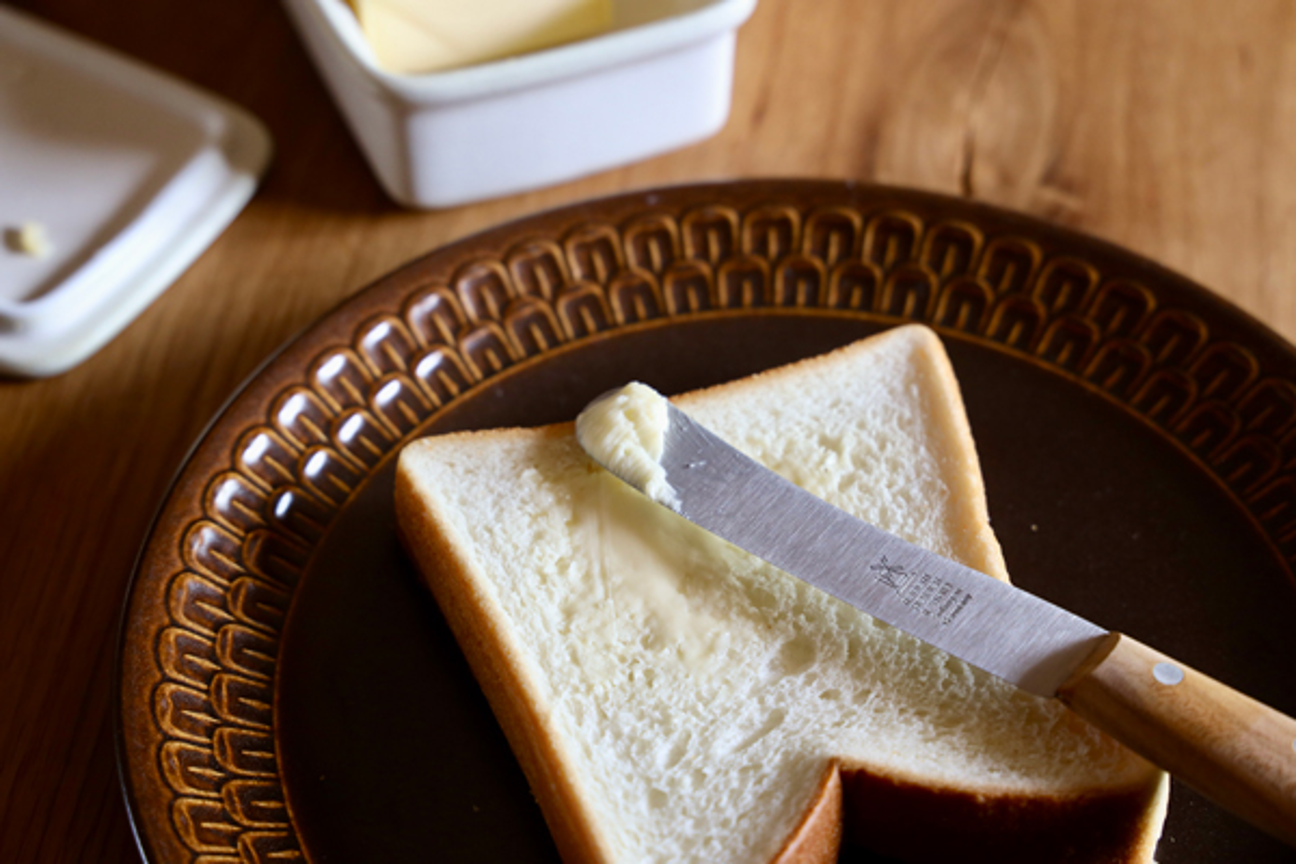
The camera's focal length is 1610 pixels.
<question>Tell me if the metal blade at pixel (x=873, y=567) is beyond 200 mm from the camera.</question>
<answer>Yes</answer>
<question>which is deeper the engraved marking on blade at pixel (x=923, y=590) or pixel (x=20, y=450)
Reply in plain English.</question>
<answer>I'd go with pixel (x=20, y=450).</answer>
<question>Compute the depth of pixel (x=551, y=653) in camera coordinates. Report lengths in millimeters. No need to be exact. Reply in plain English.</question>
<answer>Estimated at 329 mm.</answer>
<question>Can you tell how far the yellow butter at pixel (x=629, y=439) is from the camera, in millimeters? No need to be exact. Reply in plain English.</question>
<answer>I'd estimate 345 mm.</answer>
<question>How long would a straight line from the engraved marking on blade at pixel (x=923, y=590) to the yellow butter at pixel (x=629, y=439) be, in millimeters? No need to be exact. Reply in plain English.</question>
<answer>I'd say 70 mm.</answer>
